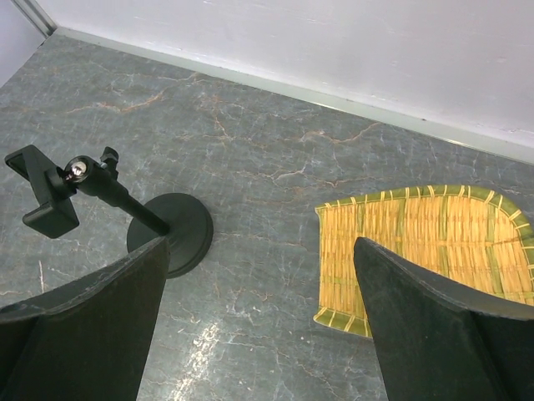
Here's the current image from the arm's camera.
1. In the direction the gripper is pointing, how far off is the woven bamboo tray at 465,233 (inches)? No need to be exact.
5 in
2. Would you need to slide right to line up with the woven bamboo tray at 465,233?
yep
